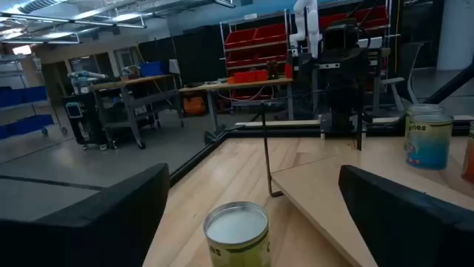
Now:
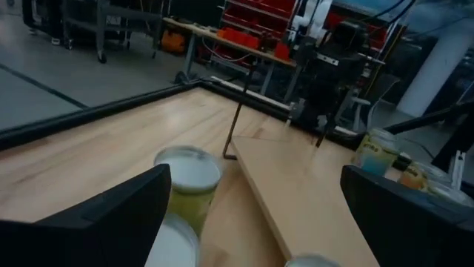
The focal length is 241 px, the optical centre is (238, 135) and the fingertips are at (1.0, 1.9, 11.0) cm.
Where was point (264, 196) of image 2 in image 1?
[322, 222]
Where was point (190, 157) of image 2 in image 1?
[234, 212]
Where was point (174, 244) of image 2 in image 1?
out of view
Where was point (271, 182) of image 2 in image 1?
[324, 204]
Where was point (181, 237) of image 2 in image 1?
out of view
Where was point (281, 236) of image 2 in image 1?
[353, 259]
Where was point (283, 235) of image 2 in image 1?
[355, 256]
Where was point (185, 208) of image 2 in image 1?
[246, 262]
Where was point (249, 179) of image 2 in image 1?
[302, 210]
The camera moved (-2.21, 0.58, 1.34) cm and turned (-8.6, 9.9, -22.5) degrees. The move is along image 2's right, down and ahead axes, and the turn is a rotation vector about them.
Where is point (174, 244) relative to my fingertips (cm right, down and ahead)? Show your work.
Same point in image 1: out of view, so can't triangulate
Depth ≈ 16.4 cm
Right of the camera = (x - centre x) · depth / focal length = (174 - 238) · 16.4 / 241 = -4.4 cm
Down from the camera = (y - centre y) · depth / focal length = (244 - 135) · 16.4 / 241 = 7.4 cm
Offset = (right, down, depth) - fingertips = (-4.4, 7.4, 16.4) - (1.0, 1.9, 11.0) = (-5.4, 5.5, 5.4) cm
Would the fingertips close on that exact spot? no
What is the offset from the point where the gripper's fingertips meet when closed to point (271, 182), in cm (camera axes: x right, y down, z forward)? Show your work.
Same point in image 1: (324, 204)
Lens distortion: small
With the camera's turn undone = (324, 204) rotated by (8.6, -9.9, 22.5) degrees = (255, 183)
Shift in x = 255 - 271 = -16 px
Pixels from centre = 255 - 238 = 17 px
Depth = (focal length · move right - pixels from centre · move ahead) / shift = (241 · (-2.21) - 17 · 1.34) / (-16) = (-532.61 - 22.78) / (-16) = -555.39 / (-16) = 34.7 cm
Right of the camera = (x - centre x) · depth / focal length = (271 - 238) · 34.7 / 241 = 4.8 cm
Down from the camera = (y - centre y) · depth / focal length = (182 - 135) · 34.7 / 241 = 6.8 cm
Offset = (right, down, depth) - fingertips = (4.8, 6.8, 34.7) - (1.0, 1.9, 11.0) = (3.8, 4.9, 23.7) cm
Would the fingertips close on that exact spot? no
